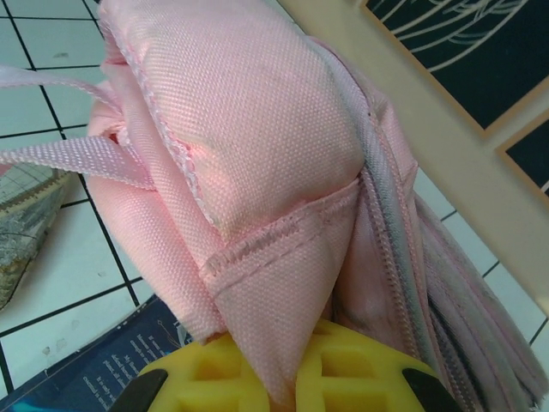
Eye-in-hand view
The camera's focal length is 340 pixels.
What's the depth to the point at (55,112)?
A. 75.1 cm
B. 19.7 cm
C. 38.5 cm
C
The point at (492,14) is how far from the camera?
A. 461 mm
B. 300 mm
A
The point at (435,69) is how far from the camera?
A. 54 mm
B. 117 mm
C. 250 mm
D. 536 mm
D
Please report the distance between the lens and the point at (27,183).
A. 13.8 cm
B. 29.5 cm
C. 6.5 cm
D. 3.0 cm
B
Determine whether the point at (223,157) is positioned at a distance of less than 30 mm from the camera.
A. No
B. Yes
A
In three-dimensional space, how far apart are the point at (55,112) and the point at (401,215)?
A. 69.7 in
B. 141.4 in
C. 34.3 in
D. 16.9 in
D
